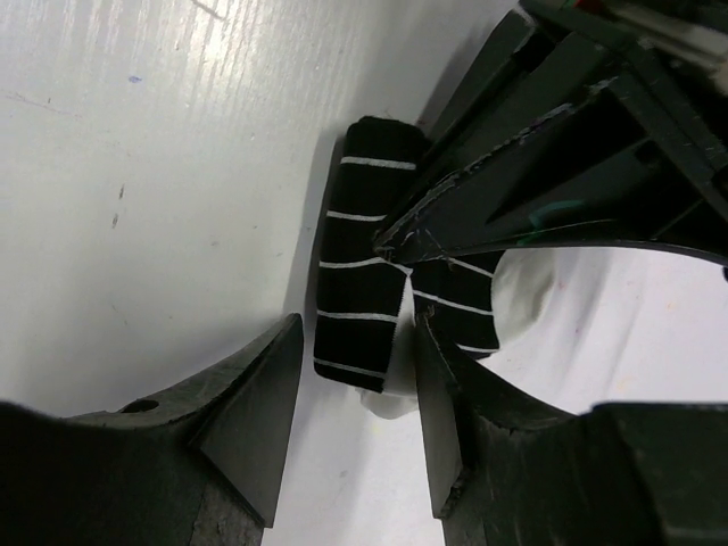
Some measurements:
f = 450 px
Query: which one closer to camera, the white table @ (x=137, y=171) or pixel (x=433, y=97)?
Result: white table @ (x=137, y=171)
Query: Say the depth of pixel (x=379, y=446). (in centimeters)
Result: 19.9
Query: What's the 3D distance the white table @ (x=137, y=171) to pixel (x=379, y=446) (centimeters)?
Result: 14.8
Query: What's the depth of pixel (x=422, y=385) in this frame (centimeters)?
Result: 12.4
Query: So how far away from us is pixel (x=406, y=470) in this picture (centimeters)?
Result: 21.4
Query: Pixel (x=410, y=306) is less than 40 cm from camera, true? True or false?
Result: true
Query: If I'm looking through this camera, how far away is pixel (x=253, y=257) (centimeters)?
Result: 14.3
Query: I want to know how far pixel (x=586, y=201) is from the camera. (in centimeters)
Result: 13.2
